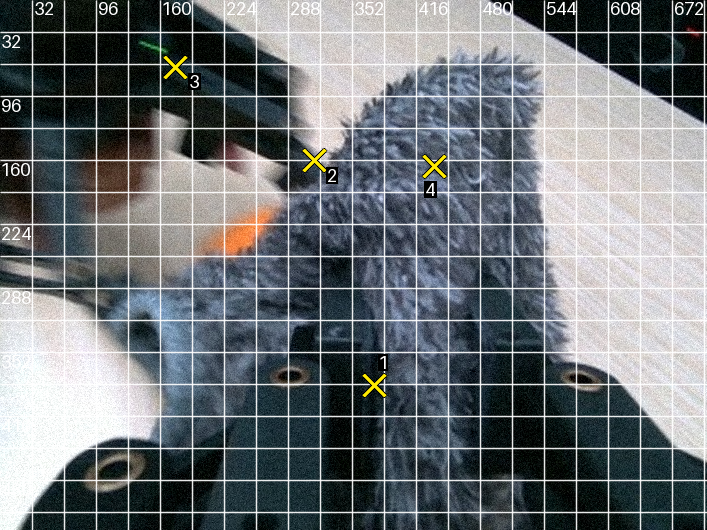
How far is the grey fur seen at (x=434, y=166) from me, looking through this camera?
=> about 8.9 centimetres
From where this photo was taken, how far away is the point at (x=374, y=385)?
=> about 8.1 centimetres
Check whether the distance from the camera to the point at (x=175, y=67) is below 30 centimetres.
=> yes
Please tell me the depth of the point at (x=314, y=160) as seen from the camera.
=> about 17.5 centimetres
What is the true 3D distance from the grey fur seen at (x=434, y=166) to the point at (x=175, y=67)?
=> about 10.8 centimetres
